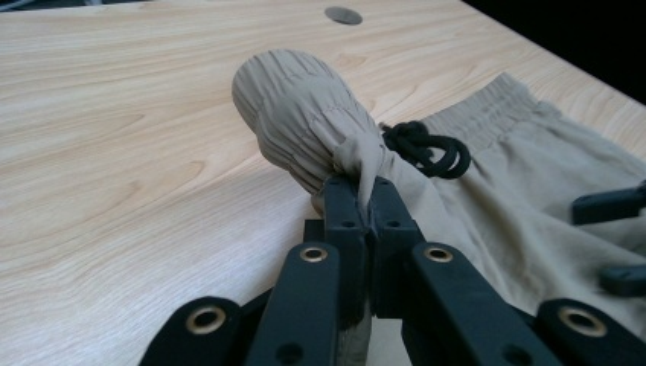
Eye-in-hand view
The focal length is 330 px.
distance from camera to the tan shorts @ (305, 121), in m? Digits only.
0.119
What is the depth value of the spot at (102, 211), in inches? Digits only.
7.5
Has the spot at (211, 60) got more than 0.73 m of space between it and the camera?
no
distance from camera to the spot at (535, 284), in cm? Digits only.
19.7
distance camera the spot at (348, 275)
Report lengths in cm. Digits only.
7.8
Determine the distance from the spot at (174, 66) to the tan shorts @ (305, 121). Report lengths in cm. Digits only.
22.4
